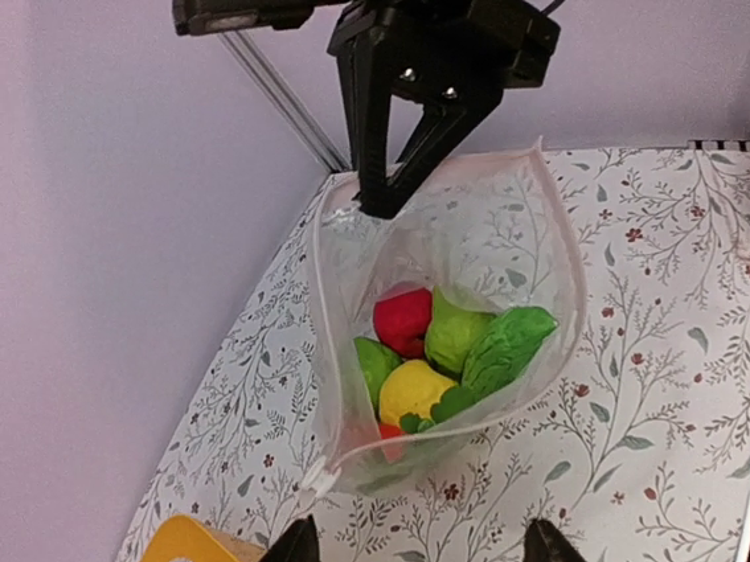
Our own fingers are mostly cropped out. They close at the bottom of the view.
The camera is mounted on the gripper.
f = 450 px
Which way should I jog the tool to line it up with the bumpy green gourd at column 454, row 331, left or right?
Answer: Right
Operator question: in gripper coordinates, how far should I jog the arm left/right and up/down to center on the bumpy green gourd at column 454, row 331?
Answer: 27 mm to the right; 85 mm down
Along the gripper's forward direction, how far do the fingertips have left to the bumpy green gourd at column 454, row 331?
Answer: 264 mm
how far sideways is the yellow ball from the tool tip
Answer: 7 mm to the left
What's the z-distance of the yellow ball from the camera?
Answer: 369 mm
